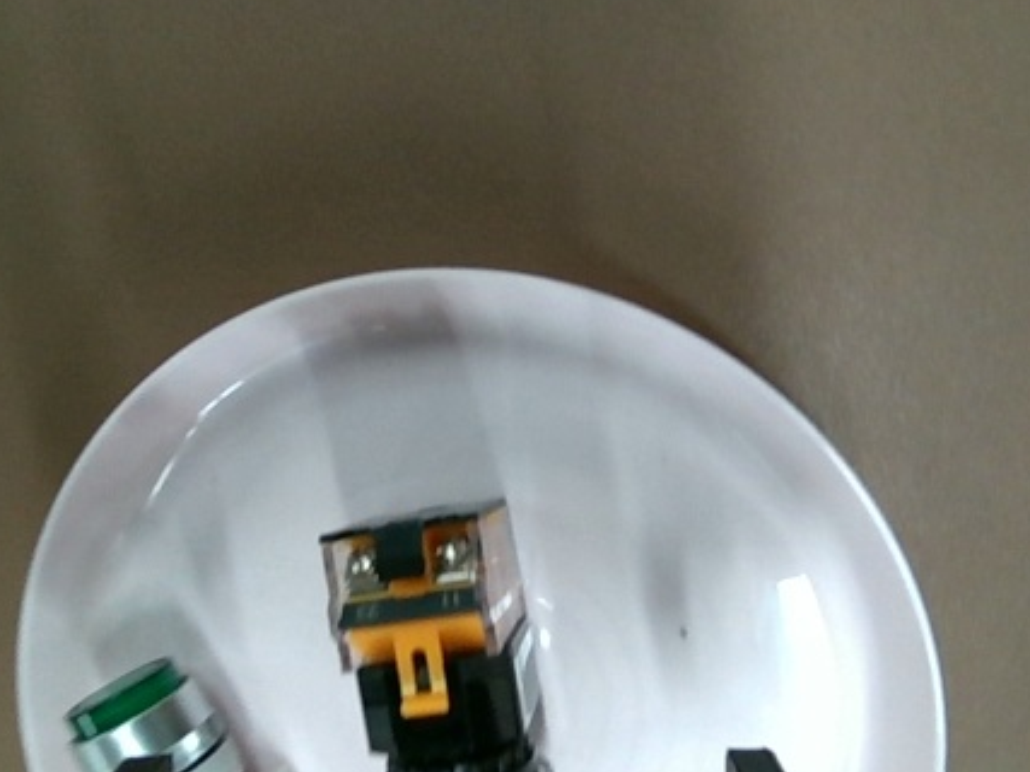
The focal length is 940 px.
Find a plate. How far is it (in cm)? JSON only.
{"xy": [724, 599], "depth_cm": 18.6}
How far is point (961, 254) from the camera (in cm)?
17.3
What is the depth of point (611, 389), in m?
0.179
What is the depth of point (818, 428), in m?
0.182
